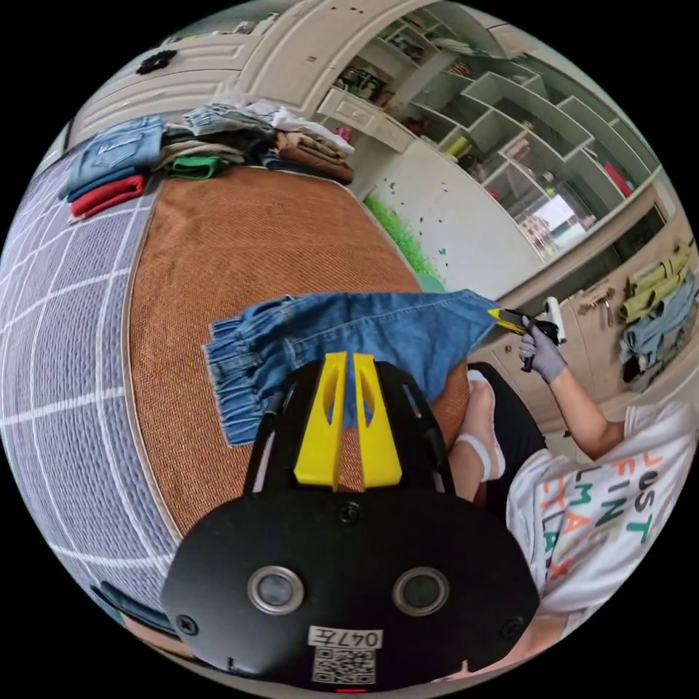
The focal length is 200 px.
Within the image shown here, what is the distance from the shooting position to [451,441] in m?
0.476

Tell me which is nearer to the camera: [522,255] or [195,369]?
[195,369]

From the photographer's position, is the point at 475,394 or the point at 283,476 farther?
the point at 475,394

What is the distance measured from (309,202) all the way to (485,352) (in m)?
1.515

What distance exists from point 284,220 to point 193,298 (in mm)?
375

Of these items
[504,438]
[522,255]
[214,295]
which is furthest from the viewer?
[522,255]

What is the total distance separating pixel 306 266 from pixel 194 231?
29.7cm

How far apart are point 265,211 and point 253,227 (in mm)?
101

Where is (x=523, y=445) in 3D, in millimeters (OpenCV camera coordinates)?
(518, 273, 444)

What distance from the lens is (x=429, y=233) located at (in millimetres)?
1752

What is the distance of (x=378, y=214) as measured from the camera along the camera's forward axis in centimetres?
209.6

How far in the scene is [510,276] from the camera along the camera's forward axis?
135.0cm

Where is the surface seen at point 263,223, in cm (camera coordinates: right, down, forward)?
(-24.0, -36.0, 46.6)

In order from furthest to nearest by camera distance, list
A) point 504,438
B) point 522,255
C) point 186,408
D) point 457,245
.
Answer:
point 457,245 > point 522,255 > point 504,438 > point 186,408

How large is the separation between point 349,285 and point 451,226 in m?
1.740

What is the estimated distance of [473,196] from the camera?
4.295 feet

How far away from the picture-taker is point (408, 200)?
1.780m

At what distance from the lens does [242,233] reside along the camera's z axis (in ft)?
1.365

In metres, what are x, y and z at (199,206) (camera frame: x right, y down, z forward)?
(-0.411, -0.400, 0.370)

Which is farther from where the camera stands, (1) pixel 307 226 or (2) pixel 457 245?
(2) pixel 457 245

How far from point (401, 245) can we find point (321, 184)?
1.521 metres

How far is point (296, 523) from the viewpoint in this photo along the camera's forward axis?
0.142ft

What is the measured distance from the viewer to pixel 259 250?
421mm
